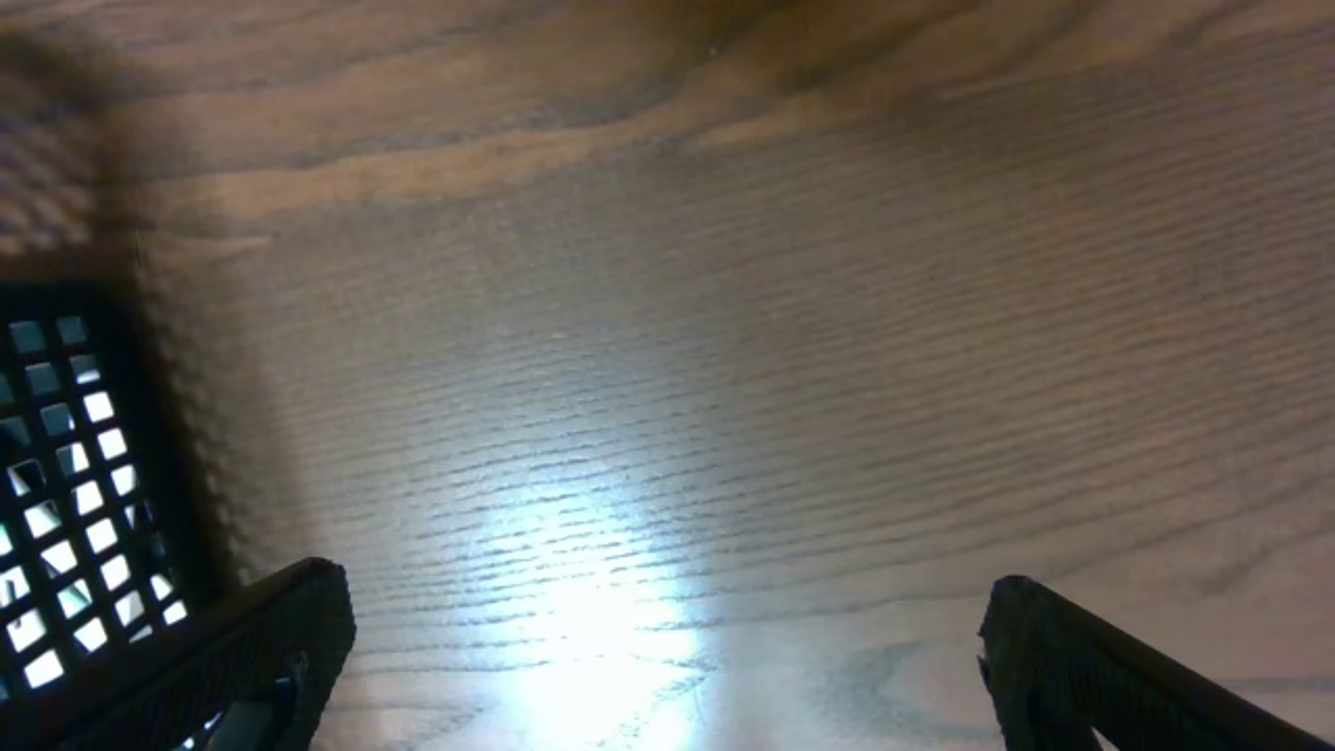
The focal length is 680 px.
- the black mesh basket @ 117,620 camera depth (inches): 8.0
